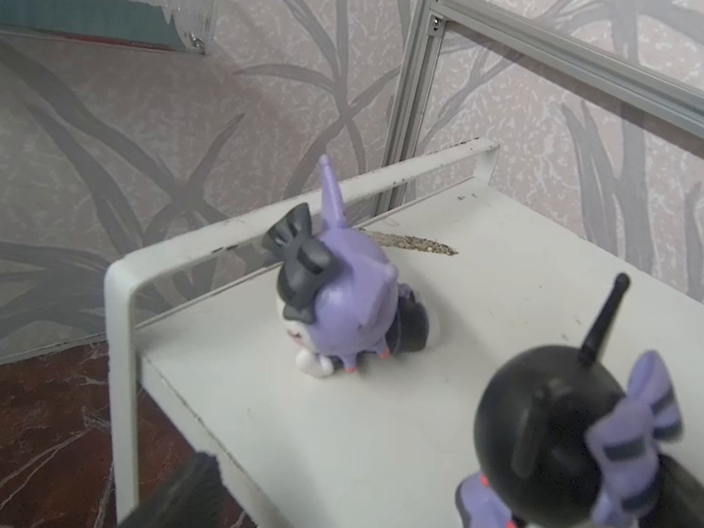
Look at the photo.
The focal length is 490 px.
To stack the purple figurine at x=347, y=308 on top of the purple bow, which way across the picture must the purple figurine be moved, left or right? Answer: Right.
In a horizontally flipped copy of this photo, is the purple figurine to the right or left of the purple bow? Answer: Right.
